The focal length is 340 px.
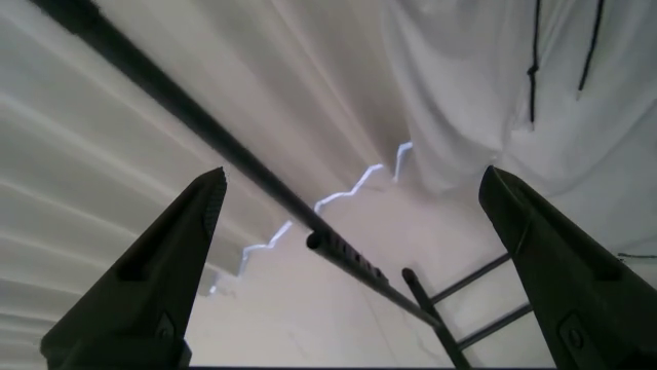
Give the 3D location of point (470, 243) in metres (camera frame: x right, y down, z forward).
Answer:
(0.452, 0.181, 1.046)

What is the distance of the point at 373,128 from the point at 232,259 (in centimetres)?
76.9

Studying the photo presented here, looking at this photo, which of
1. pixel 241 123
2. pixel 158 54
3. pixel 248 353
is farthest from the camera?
pixel 248 353

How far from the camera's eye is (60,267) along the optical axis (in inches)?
41.58

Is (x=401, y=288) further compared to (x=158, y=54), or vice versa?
(x=401, y=288)

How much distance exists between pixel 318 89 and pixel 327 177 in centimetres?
37.6

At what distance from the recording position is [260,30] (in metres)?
0.811

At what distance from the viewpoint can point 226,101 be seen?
35.95 inches

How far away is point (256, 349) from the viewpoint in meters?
1.204

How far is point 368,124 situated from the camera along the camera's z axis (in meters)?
1.132

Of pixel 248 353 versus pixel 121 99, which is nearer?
pixel 121 99

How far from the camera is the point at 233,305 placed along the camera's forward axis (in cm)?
134.2

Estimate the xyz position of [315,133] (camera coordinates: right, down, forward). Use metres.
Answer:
(-0.038, -0.173, 1.096)

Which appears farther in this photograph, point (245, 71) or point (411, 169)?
point (411, 169)

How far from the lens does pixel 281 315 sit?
1226 millimetres

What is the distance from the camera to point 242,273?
1.397m

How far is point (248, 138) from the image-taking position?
1024 millimetres

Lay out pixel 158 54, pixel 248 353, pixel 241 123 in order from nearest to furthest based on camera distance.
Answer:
pixel 158 54
pixel 241 123
pixel 248 353

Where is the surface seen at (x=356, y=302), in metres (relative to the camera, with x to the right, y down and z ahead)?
(0.100, 0.395, 1.124)

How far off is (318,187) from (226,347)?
2.319ft

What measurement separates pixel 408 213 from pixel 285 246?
1.684ft

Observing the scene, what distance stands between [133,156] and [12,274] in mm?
562

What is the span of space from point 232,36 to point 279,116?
0.880 ft
